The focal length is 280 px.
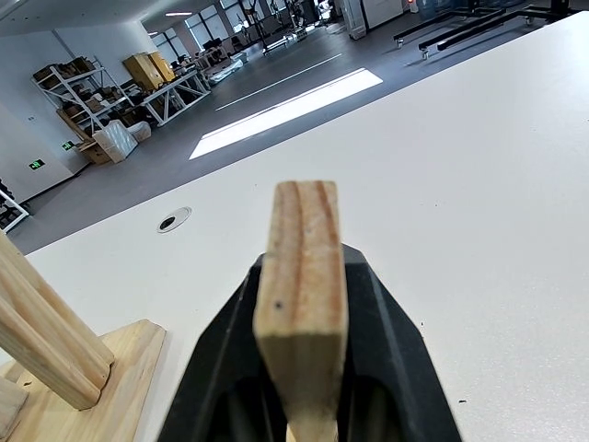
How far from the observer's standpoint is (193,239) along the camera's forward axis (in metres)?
0.37

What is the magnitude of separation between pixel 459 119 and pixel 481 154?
8.4 cm

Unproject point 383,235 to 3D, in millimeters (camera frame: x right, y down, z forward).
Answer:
(68, 1, 249)

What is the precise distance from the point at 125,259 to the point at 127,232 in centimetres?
9.2

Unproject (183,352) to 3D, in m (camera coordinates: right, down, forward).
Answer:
(-0.104, 0.099, 0.236)

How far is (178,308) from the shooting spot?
28.3 centimetres

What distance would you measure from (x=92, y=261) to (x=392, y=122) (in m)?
0.51

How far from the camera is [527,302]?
16.7cm

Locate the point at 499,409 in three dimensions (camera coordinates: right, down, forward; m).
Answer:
(0.095, 0.086, 0.137)

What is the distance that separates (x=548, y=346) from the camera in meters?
0.15

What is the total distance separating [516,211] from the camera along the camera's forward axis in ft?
0.71

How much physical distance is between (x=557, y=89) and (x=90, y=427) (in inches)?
20.80

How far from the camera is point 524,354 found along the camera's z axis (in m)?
0.15

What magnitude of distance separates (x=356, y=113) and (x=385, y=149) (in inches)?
5.93

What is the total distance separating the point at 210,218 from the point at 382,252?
265mm

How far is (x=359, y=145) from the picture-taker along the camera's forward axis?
1.261ft

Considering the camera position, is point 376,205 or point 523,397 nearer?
point 523,397

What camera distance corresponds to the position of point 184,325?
0.26 metres

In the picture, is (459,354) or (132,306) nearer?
(459,354)

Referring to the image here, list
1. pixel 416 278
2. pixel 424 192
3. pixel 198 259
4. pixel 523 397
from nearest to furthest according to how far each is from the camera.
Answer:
pixel 523 397
pixel 416 278
pixel 424 192
pixel 198 259

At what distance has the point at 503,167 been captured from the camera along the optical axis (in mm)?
253

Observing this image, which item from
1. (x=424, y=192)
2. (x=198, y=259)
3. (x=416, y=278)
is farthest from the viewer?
(x=198, y=259)
